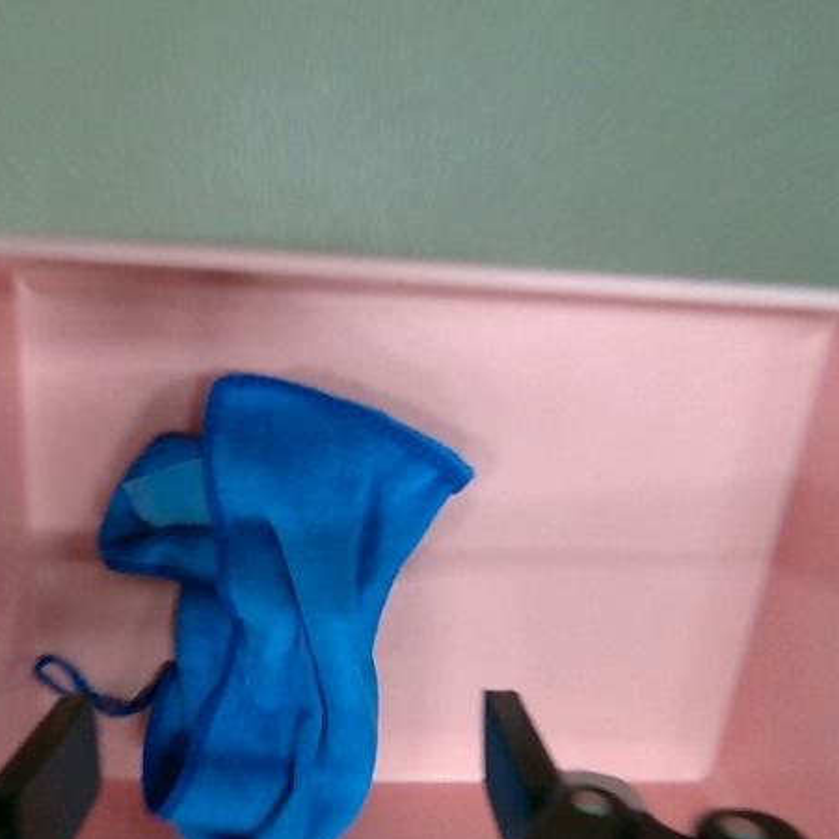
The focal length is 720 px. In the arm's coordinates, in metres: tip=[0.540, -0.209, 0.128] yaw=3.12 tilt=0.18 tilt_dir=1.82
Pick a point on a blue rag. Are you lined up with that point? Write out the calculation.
Blue rag: at (285, 519)
Going straight down, the gripper lands at: (290, 551)
Offset right in the picture: about -0.001 m
Offset up in the picture: about 0.010 m
Picture right, in the arm's axes = (cos(yaw), sin(yaw)) = (cos(3.12), sin(3.12)) = (-1.000, 0.022)
Picture up, in the arm's axes = (-sin(yaw), cos(yaw)) = (-0.022, -1.000)
Move = offset right * picture right + offset up * picture up = -0.001 * (-1.000, 0.022) + 0.010 * (-0.022, -1.000) = (0.001, -0.010) m
Target = tip + move = (0.540, -0.209) + (0.001, -0.010) = (0.541, -0.219) m
Length of the move = sqrt(0.001^2 + (-0.010)^2) = 0.010 m
Lined up (within 0.02 m)? 0.010 < 0.02, so yes
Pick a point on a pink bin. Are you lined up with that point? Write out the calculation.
Pink bin: at (681, 553)
Going straight down, the gripper lands at: (290, 551)
Offset right in the picture: about 0.159 m
Offset up in the picture: about -0.022 m
Picture right, in the arm's axes = (cos(yaw), sin(yaw)) = (cos(3.12), sin(3.12)) = (-1.000, 0.022)
Picture up, in the arm's axes = (-sin(yaw), cos(yaw)) = (-0.022, -1.000)
Move = offset right * picture right + offset up * picture up = 0.159 * (-1.000, 0.022) + (-0.022) * (-0.022, -1.000) = (-0.159, 0.025) m
Target = tip + move = (0.540, -0.209) + (-0.159, 0.025) = (0.381, -0.184) m
Length of the move = sqrt((-0.159)^2 + 0.025^2) = 0.161 m
Lined up (within 0.02 m)? 0.161 >= 0.02, so no
